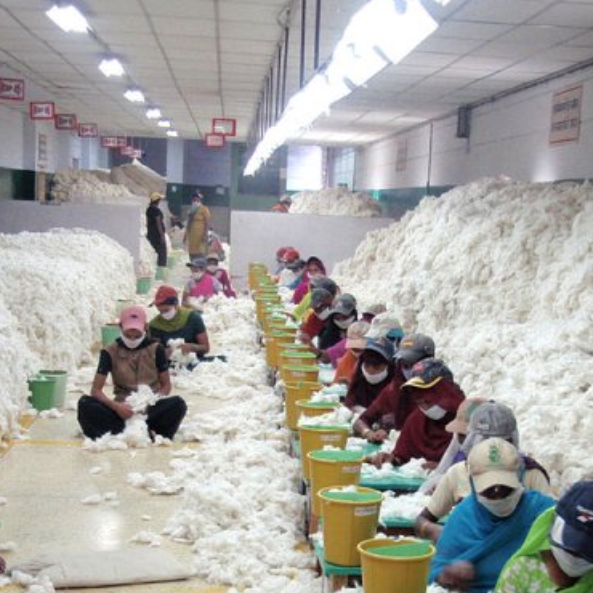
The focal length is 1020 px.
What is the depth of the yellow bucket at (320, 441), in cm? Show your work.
Endpoints: (306, 423), (306, 482)
Physical size ≈ 32.5 cm
Apparent size = 482 - 423 = 59 px
Depth = focal length * physical size / apparent size = 1020 * 32.5 / 59 = 561.9 cm
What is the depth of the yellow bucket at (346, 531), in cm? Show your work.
Endpoints: (350, 486), (350, 567)
Physical size ≈ 32.3 cm
Apparent size = 567 - 486 = 81 px
Depth = focal length * physical size / apparent size = 1020 * 32.3 / 81 = 406.7 cm
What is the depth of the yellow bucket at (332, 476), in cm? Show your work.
Endpoints: (316, 450), (316, 517)
Physical size ≈ 32.0 cm
Apparent size = 517 - 450 = 67 px
Depth = focal length * physical size / apparent size = 1020 * 32.0 / 67 = 487.2 cm
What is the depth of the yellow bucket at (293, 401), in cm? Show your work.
Endpoints: (315, 382), (287, 427)
Physical size ≈ 38.2 cm
Apparent size = sqrt((315 - 287)^2 + (427 - 382)^2) = 53 px
Depth = focal length * physical size / apparent size = 1020 * 38.2 / 53 = 735.2 cm
